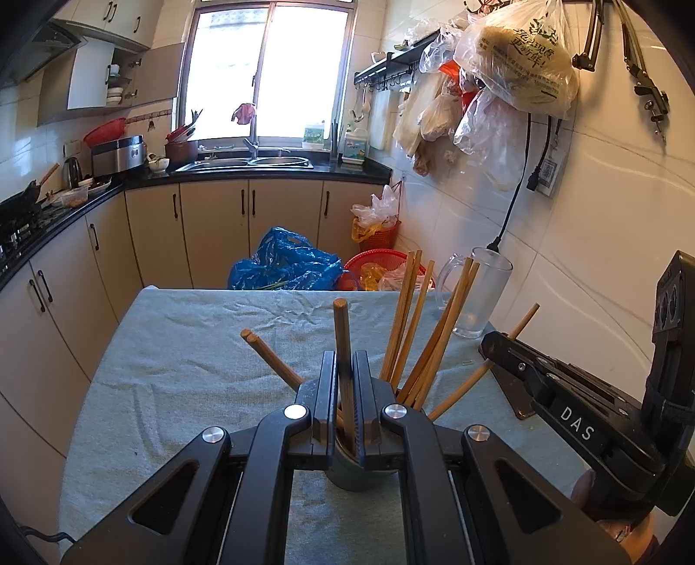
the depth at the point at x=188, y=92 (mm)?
Approx. 1218 millimetres
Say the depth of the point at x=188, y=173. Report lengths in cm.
Approx. 106.6 centimetres
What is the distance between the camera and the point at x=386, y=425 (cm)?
Approx. 7.5 centimetres
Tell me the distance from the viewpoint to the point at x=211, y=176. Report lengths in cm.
Approx. 109.1 centimetres
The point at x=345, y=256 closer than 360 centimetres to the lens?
Yes
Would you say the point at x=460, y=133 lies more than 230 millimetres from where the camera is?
Yes
